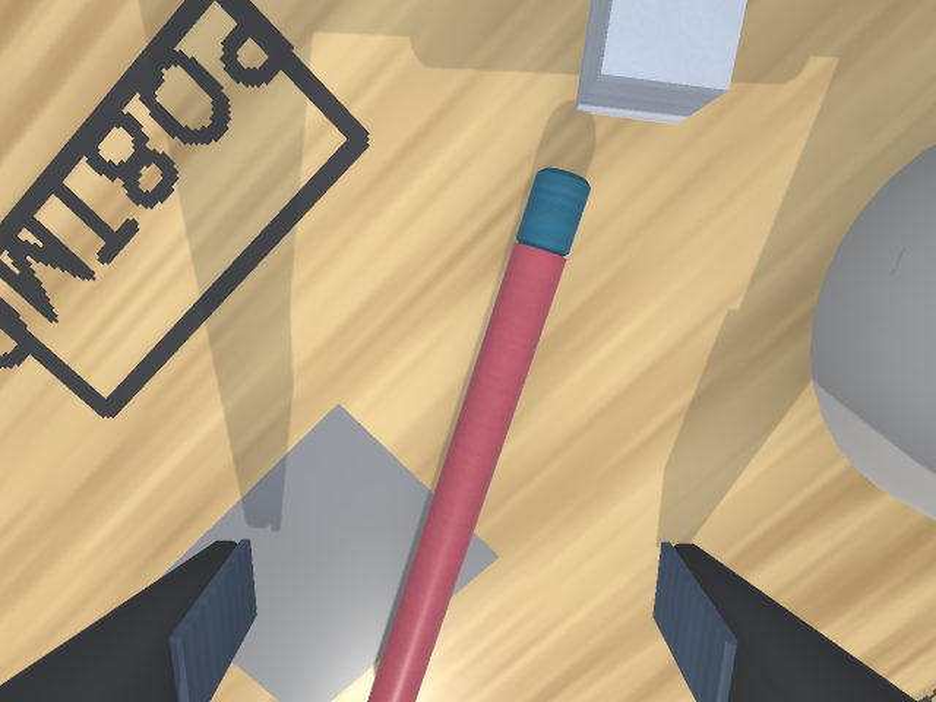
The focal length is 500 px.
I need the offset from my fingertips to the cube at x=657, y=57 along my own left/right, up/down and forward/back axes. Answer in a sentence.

Head 3.1 cm to the right, 9.4 cm up and 0.7 cm back.

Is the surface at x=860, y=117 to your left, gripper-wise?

no

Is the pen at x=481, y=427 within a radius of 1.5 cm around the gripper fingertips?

no

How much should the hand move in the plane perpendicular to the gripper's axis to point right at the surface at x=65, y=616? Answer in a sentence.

You'd go 9.1 cm to the left and 1.7 cm down.

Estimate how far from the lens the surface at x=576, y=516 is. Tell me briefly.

10.9 cm.

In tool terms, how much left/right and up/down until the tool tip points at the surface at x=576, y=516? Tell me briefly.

2.6 cm to the right and 0.8 cm up, roughly.

